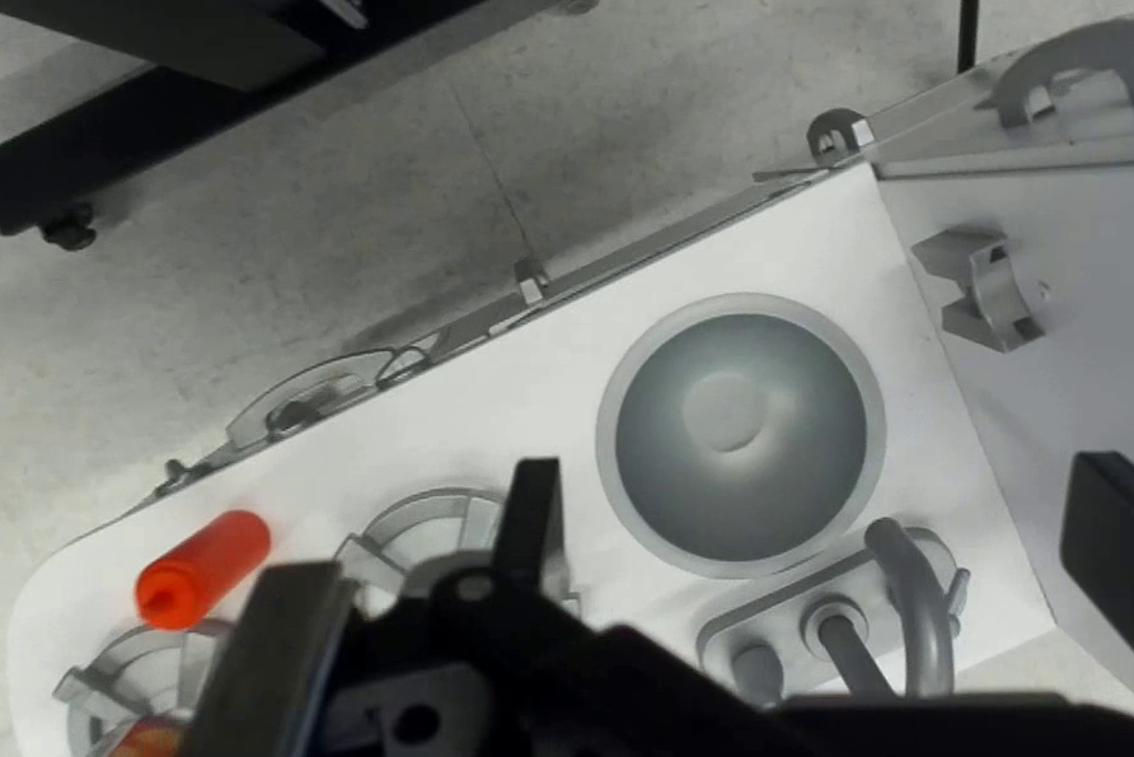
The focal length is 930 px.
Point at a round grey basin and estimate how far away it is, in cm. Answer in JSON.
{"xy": [729, 509], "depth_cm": 55.5}
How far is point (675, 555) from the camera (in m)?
0.539
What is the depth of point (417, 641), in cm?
11.2
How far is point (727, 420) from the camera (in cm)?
55.4
